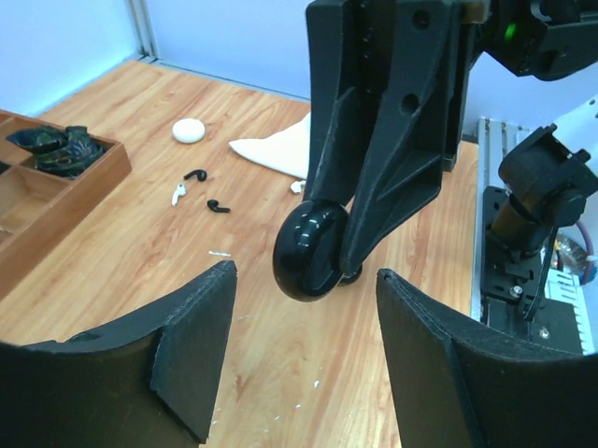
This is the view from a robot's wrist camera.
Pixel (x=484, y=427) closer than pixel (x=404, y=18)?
yep
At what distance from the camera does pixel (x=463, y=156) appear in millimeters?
It's roughly 604 millimetres from the lens.
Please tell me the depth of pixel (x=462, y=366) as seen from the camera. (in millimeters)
The depth is 65 millimetres.
